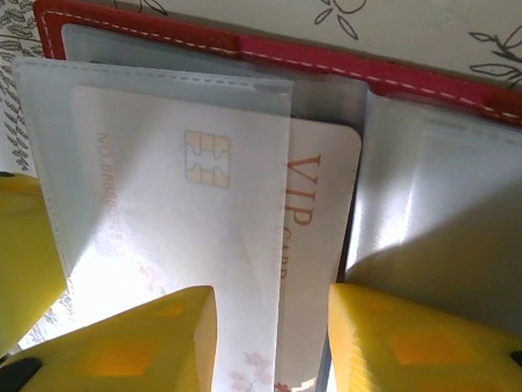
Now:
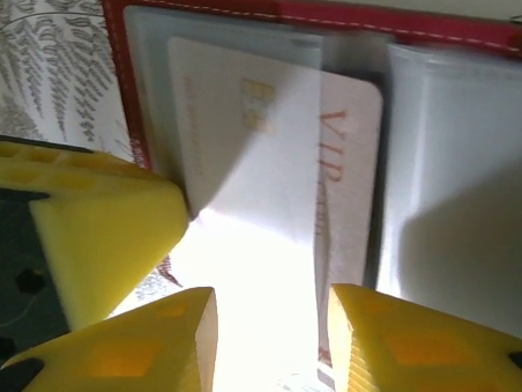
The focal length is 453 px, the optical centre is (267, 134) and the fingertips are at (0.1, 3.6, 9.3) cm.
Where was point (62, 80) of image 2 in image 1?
out of view
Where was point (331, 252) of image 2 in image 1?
[291, 293]
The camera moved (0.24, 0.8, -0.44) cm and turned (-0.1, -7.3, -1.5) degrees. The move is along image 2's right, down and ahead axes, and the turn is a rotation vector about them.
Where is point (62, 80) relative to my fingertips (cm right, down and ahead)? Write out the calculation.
In image 1: out of view, so can't triangulate
Depth by eye ≈ 17.1 cm
Right of the camera = (x − centre x) × depth / focal length = (62 − 267) × 17.1 / 453 = -7.7 cm
Down from the camera = (y − centre y) × depth / focal length = (80 − 134) × 17.1 / 453 = -2.0 cm
From the fingertips = (right, down, depth) − fingertips = (-7.7, -2.0, 17.1) − (0.1, 3.6, 9.3) = (-7.8, -5.6, 7.8) cm
Between the fingers? no
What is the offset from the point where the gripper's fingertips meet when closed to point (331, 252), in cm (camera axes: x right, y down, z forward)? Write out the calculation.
In image 1: (291, 293)
Lens distortion: small
With the camera's turn undone = (291, 293) rotated by (0.1, 7.3, 1.5) degrees = (345, 296)
Disparity in y = 296 − 252 = 44 px
Pixels from centre = 296 − 134 = 162 px
Depth = (focal length × move down − pixels from centre × move ahead) / disparity = (453 × 0.8 − 162 × (-0.44)) / 44 = (362.4 − (-71.28)) / 44 = 433.68 / 44 = 9.9 cm
Right of the camera = (x − centre x) × depth / focal length = (331 − 267) × 9.9 / 453 = 1.4 cm
Down from the camera = (y − centre y) × depth / focal length = (252 − 134) × 9.9 / 453 = 2.6 cm
From the fingertips = (right, down, depth) − fingertips = (1.4, 2.6, 9.9) − (0.1, 3.6, 9.3) = (1.3, -1.0, 0.6) cm
Between the fingers? maybe
